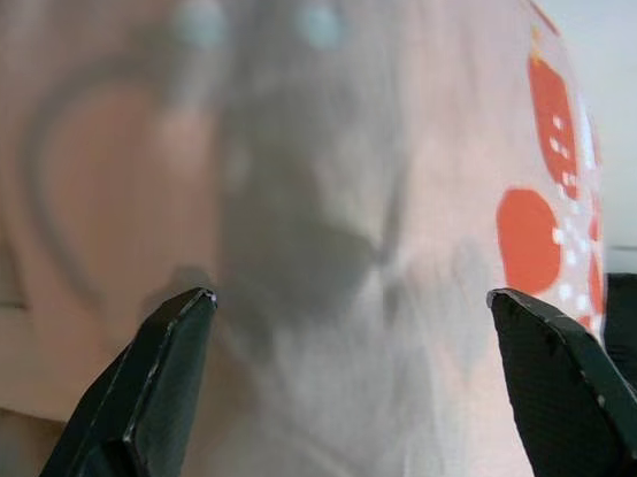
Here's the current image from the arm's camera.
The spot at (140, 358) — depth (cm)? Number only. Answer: 7.6
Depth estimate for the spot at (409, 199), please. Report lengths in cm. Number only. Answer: 14.2
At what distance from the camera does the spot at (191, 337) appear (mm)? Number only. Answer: 91
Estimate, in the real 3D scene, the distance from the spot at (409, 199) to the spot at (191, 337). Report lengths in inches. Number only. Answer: 3.1
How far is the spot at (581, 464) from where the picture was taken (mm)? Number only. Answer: 73
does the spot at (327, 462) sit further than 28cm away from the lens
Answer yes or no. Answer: no
